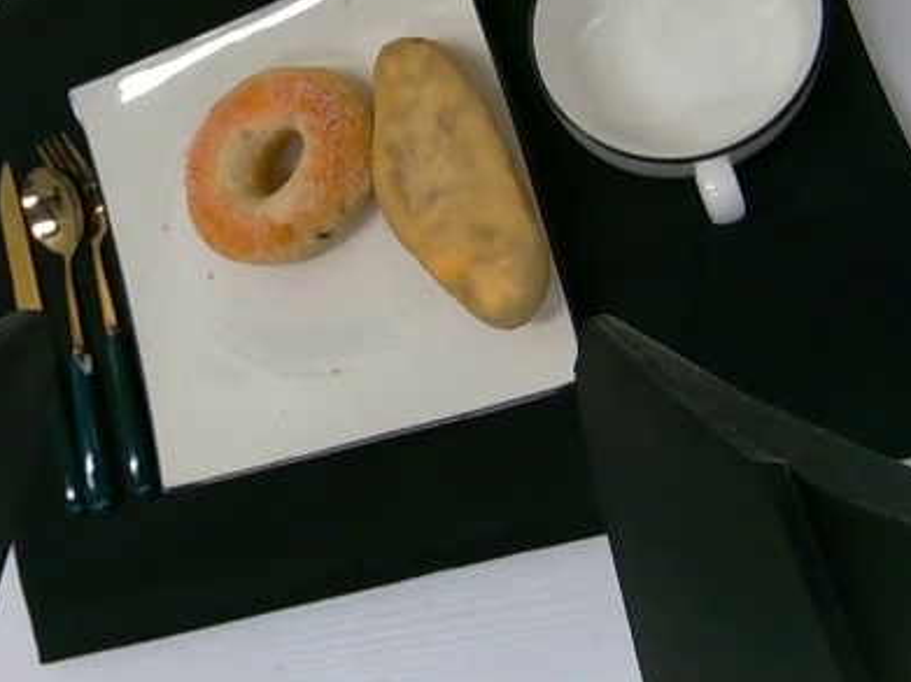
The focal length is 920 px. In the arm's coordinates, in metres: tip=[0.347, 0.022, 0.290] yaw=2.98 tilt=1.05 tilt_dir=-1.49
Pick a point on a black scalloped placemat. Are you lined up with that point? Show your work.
Black scalloped placemat: at (835, 306)
Spot straight below the gripper: (582, 337)
Gap right in the picture ≈ 0.096 m
Gap up in the picture ≈ 0.012 m
Picture right, in the arm's axes = (cos(yaw), sin(yaw)) = (cos(2.98), sin(2.98)) = (-0.987, 0.161)
Picture up, in the arm's axes = (-sin(yaw), cos(yaw)) = (-0.161, -0.987)
Move = gap right * picture right + gap up * picture up = 0.096 * (-0.987, 0.161) + 0.012 * (-0.161, -0.987) = (-0.097, 0.004) m
Goal = tip + move = (0.347, 0.022) + (-0.097, 0.004) = (0.250, 0.026) m
Length of the move = sqrt((-0.097)^2 + 0.004^2) = 0.097 m
Lined up (within 0.02 m)? 0.097 >= 0.02, so no
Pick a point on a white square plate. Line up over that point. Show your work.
White square plate: at (334, 350)
Spot straight below the gripper: (582, 337)
Gap right in the picture ≈ -0.111 m
Gap up in the picture ≈ -0.006 m
Picture right, in the arm's axes = (cos(yaw), sin(yaw)) = (cos(2.98), sin(2.98)) = (-0.987, 0.161)
Picture up, in the arm's axes = (-sin(yaw), cos(yaw)) = (-0.161, -0.987)
Move = gap right * picture right + gap up * picture up = -0.111 * (-0.987, 0.161) + (-0.006) * (-0.161, -0.987) = (0.111, -0.012) m
Goal = tip + move = (0.347, 0.022) + (0.111, -0.012) = (0.458, 0.010) m
Length of the move = sqrt(0.111^2 + (-0.012)^2) = 0.112 m
Lined up before moving (within 0.02 m)? 0.112 >= 0.02, so no
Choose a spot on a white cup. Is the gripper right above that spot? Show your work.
White cup: at (681, 3)
Spot straight below the gripper: (582, 337)
Gap right in the picture ≈ 0.047 m
Gap up in the picture ≈ 0.134 m
Picture right, in the arm's axes = (cos(yaw), sin(yaw)) = (cos(2.98), sin(2.98)) = (-0.987, 0.161)
Picture up, in the arm's axes = (-sin(yaw), cos(yaw)) = (-0.161, -0.987)
Move = gap right * picture right + gap up * picture up = 0.047 * (-0.987, 0.161) + 0.134 * (-0.161, -0.987) = (-0.068, -0.125) m
Goal = tip + move = (0.347, 0.022) + (-0.068, -0.125) = (0.279, -0.103) m
Length of the move = sqrt((-0.068)^2 + (-0.125)^2) = 0.142 m
Lined up (within 0.02 m)? 0.142 >= 0.02, so no
